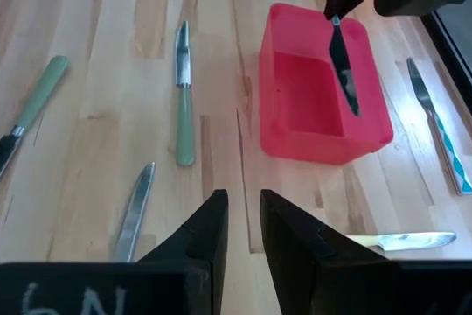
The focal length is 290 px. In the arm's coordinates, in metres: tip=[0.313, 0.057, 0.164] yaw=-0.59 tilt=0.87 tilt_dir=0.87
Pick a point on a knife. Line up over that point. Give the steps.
Knife: at (464, 188)
Where the gripper would land: (209, 266)
Offset right in the picture ≈ 0.307 m
Offset up in the picture ≈ 0.095 m
Picture right, in the arm's axes = (cos(yaw), sin(yaw)) = (cos(-0.59), sin(-0.59)) = (0.831, -0.556)
Picture up, in the arm's axes = (-sin(yaw), cos(yaw)) = (0.556, 0.831)
Move = offset right × picture right + offset up × picture up = 0.307 × (0.831, -0.556) + 0.095 × (0.556, 0.831) = (0.308, -0.092) m
Goal = tip + move = (0.313, 0.057) + (0.308, -0.092) = (0.621, -0.035) m
Length of the move = √(0.308² + (-0.092)²) = 0.321 m
Lined up before moving (within 0.02 m)? 0.321 ≥ 0.02, so no
